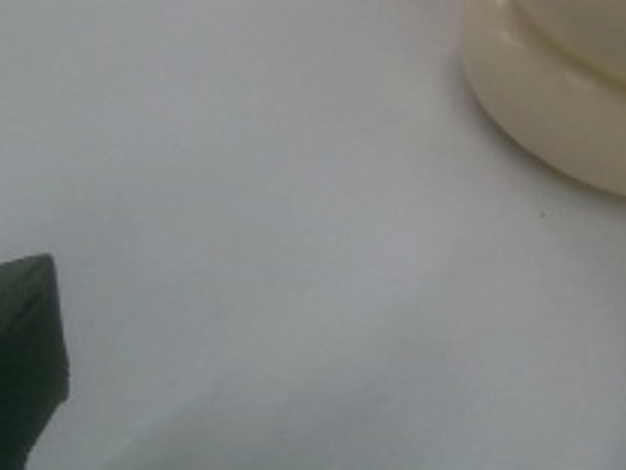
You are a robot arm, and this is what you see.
> closer to camera: point column 371, row 179 or point column 88, row 381?
Point column 88, row 381.
> Guess how far point column 549, row 194 is from the lens. [inches]
Around 7.1 in.
> From where the camera stands, is point column 136, row 384 or point column 170, row 143 closer?
Point column 136, row 384.
> Let me know the depth of point column 176, row 109. [inches]
Around 7.2 in.
> Camera distance of point column 516, row 194? [inches]
Around 7.0 in.
> Point column 88, row 381 from point column 371, row 179, distance? [inches]
Around 3.5 in.
> Find the distance between point column 176, row 109 and point column 170, row 143. [inches]
Around 0.5 in.
